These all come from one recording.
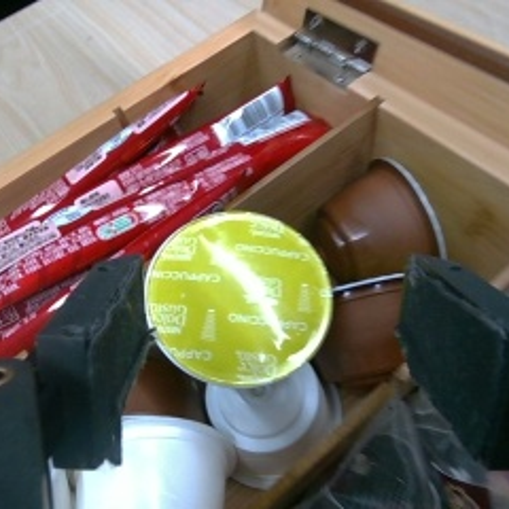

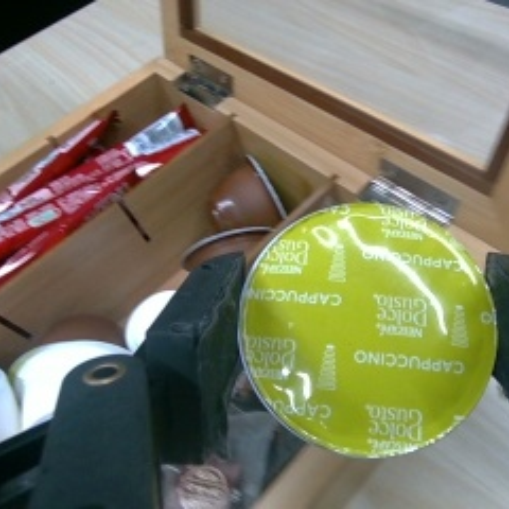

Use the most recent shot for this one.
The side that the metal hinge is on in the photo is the right.
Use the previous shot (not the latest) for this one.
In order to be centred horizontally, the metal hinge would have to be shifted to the left.
